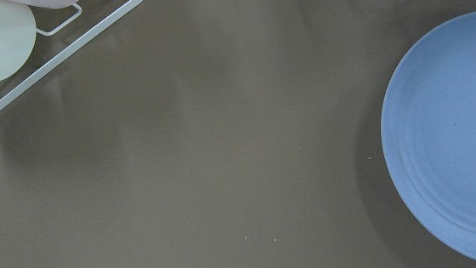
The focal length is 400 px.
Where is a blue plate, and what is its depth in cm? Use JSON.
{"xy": [454, 112], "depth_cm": 37.3}
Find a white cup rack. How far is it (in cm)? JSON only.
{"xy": [106, 2], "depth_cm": 40.9}
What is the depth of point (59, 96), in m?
0.40
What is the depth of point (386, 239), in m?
0.36
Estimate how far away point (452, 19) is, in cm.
36.5
